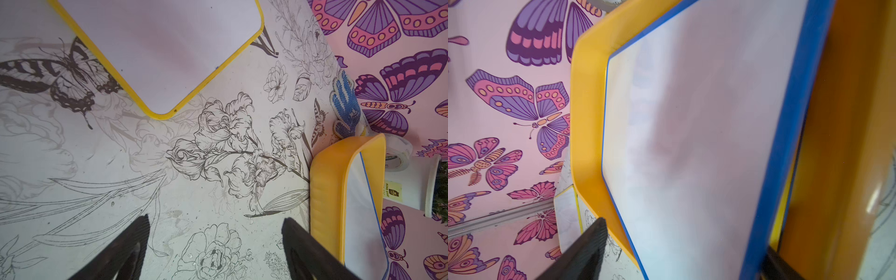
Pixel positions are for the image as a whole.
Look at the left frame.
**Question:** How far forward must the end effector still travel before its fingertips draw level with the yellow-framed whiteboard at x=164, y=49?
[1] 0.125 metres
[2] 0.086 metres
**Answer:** [1]

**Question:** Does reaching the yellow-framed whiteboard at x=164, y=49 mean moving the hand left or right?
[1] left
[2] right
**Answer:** [1]

